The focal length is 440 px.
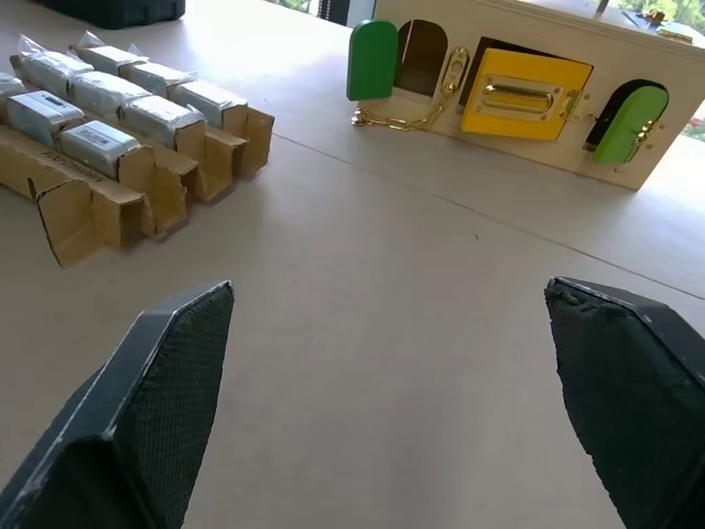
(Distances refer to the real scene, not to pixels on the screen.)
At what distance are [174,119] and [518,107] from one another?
11.22 inches

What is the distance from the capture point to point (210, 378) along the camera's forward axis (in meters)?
0.085

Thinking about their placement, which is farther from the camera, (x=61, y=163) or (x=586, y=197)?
(x=586, y=197)

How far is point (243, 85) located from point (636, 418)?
44.9 centimetres

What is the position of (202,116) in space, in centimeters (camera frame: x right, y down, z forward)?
(-9.3, -9.3, 27.2)

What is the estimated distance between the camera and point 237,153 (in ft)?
0.944

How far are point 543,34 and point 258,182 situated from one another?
26.2 centimetres

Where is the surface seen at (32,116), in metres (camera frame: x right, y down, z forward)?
(-0.178, -0.083, 0.240)

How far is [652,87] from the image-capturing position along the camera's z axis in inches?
13.88

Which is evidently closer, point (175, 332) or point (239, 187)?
point (175, 332)

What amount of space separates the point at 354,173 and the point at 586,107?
0.216 m

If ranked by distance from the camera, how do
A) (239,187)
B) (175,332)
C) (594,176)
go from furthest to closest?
(594,176), (239,187), (175,332)

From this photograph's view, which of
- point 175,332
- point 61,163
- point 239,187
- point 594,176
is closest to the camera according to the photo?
point 175,332

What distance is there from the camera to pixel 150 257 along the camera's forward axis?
0.246 m

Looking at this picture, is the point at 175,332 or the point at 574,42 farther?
the point at 574,42

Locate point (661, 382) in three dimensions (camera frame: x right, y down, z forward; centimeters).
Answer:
(4.5, 1.7, 6.2)

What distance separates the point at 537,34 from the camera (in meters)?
0.354

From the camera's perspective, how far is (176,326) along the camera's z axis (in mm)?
71

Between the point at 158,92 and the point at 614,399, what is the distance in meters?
0.322

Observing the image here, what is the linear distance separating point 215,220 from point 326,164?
0.401 ft

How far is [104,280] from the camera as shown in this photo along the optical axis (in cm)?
22.8

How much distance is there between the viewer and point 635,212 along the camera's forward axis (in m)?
0.398

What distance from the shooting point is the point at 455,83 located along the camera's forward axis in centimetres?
39.3
